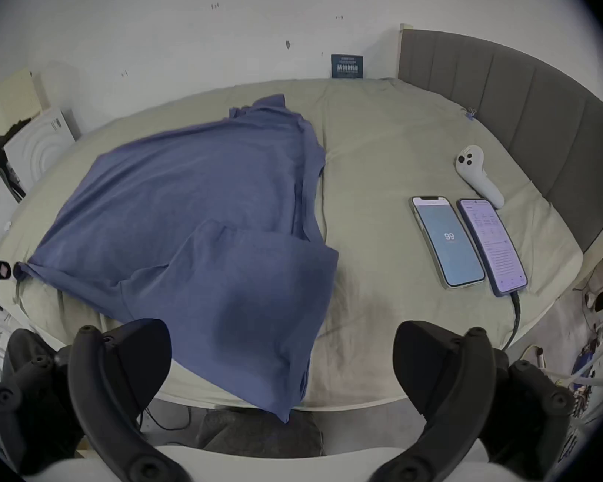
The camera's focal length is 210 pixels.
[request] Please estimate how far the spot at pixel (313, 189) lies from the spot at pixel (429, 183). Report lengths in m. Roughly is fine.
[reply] 0.20 meters
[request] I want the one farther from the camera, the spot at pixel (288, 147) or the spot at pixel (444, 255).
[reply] the spot at pixel (288, 147)
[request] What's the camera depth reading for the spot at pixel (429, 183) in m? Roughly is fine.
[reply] 0.30 meters
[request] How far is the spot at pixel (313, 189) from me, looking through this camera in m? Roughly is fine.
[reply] 0.29 meters
